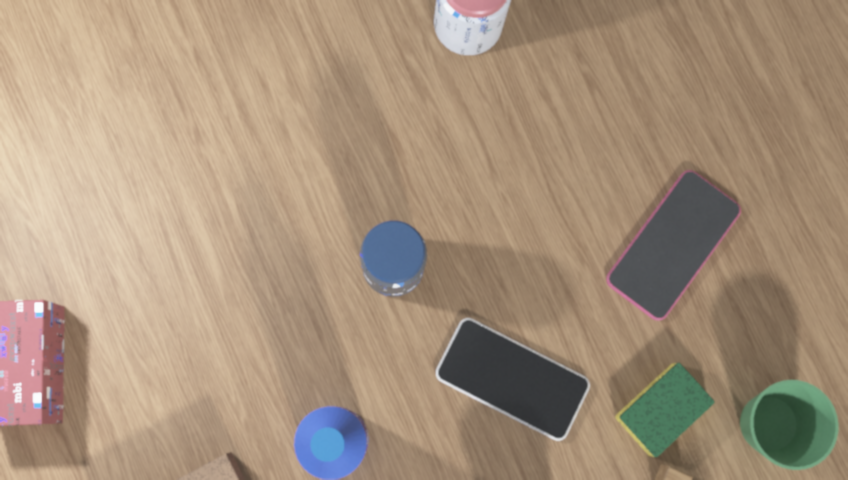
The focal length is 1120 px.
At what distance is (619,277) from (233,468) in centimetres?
44.6

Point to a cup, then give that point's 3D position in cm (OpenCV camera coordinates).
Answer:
(791, 424), at (38.7, 19.4, 117.5)

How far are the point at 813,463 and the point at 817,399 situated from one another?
0.214ft

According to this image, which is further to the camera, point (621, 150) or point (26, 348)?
point (621, 150)

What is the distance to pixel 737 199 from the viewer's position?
3.983ft

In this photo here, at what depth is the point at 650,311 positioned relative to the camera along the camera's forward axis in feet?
3.88

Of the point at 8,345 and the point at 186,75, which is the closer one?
the point at 8,345

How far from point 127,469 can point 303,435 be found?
233 millimetres

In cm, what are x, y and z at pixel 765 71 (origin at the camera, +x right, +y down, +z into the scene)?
(37.8, -18.7, 123.7)

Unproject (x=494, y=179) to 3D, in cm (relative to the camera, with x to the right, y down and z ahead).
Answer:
(7.6, -6.5, 120.9)

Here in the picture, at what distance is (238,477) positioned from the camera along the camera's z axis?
3.665ft

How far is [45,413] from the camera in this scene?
3.595 ft

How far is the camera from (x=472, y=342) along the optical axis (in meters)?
1.17

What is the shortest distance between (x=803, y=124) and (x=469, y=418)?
48.9 cm

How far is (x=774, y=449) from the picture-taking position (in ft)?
3.84

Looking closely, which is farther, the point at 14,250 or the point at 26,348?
the point at 14,250

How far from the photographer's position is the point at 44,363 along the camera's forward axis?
1.10m

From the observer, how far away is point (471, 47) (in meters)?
1.20
